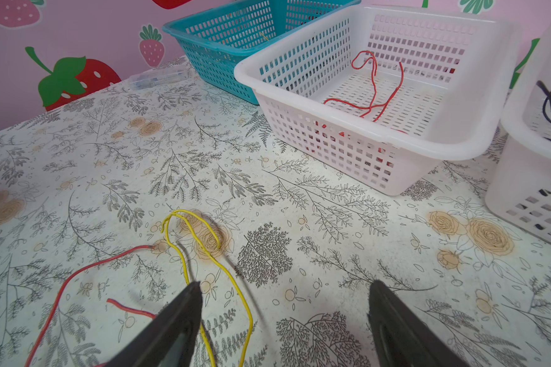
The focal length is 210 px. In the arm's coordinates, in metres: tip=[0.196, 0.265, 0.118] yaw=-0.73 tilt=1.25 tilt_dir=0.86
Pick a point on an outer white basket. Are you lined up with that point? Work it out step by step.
Outer white basket: pixel (520, 201)
Where the gripper would land if it went straight down: (291, 340)
Offset right in the picture ≈ 0.211 m
Offset up in the picture ≈ 0.084 m
Picture right, in the arm's axes = (cos(yaw), sin(yaw)) = (cos(-0.73), sin(-0.73)) = (0.745, -0.667)
Picture up, in the arm's axes = (-sin(yaw), cos(yaw)) = (0.667, 0.745)
Move = offset right × picture right + offset up × picture up = 0.211 × (0.745, -0.667) + 0.084 × (0.667, 0.745) = (0.213, -0.078) m
New position = tip + move = (0.196, 0.265) + (0.213, -0.078) = (0.409, 0.187) m
Distance to move = √(0.213² + (-0.078)²) = 0.227 m
Lined up (within 0.02 m)? 0.227 ≥ 0.02, so no
